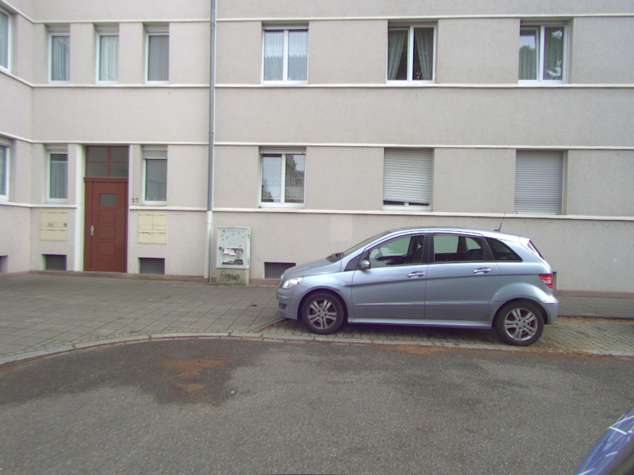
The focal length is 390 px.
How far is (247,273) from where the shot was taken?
942 centimetres

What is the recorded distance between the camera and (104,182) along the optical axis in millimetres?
10125

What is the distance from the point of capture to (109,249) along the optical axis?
401 inches

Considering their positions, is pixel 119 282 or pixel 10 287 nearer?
pixel 10 287

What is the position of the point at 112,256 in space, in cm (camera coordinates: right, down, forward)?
(-537, 48, 1019)

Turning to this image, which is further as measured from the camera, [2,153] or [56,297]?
[2,153]

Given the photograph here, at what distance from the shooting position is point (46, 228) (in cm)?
1006

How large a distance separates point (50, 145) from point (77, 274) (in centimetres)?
339

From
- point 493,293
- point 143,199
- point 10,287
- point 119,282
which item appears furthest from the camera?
point 143,199

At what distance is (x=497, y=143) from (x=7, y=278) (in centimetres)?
1214

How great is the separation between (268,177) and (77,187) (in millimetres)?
4969

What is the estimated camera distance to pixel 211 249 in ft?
32.2

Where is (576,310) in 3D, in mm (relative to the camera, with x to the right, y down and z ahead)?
(4955, 1335, 7682)

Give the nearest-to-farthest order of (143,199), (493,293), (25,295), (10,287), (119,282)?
(493,293) → (25,295) → (10,287) → (119,282) → (143,199)

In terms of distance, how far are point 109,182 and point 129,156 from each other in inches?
35.7

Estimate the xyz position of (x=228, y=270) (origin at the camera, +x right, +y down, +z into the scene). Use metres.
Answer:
(-2.15, 0.76, 9.42)

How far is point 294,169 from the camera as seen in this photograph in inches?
402

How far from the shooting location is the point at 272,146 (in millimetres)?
9881

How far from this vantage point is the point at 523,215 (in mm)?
9432

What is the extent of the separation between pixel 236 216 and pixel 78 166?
436 cm

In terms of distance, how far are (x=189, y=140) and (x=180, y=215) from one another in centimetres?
184

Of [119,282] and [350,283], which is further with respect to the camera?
[119,282]

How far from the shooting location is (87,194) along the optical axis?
33.4 ft
